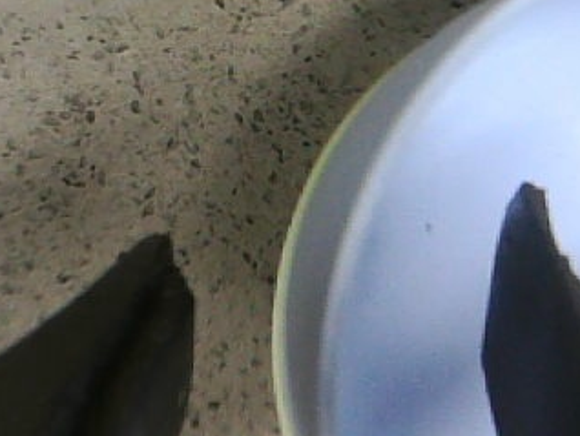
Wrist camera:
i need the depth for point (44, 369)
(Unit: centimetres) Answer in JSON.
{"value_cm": 8.7}
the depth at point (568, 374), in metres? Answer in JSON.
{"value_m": 0.097}
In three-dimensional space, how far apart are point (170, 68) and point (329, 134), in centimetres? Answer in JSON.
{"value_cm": 4.1}
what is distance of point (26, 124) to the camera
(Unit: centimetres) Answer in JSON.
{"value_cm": 21.1}
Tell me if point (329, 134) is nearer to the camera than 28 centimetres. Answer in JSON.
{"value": true}
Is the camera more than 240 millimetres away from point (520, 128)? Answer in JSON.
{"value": false}
